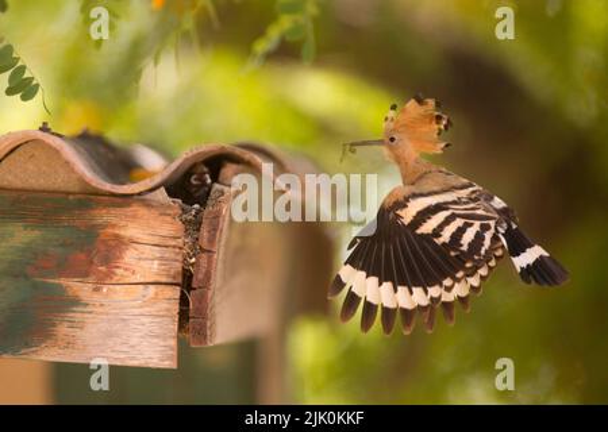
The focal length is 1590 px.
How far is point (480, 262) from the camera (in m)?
1.475
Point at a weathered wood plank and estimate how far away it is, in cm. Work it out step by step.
Position in the image: (237, 276)
Endpoints: (231, 340), (241, 168)
Span in pixels = sqrt((241 - 231)^2 + (340 - 168)^2) = 172 px
Physical span ≈ 22.0 cm
Distance from the camera = focal length * physical span / span in pixels = 1590 * 22.0 / 172 = 203.4 cm
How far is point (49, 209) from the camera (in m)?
1.816
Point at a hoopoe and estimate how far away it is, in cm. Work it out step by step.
Position in the image: (430, 234)
Endpoints: (427, 328), (438, 104)
Span in pixels = sqrt((438 - 427)^2 + (328 - 104)^2) = 224 px
Physical span ≈ 21.1 cm
Distance from the camera = focal length * physical span / span in pixels = 1590 * 21.1 / 224 = 149.8 cm
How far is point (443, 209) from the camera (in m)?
1.466
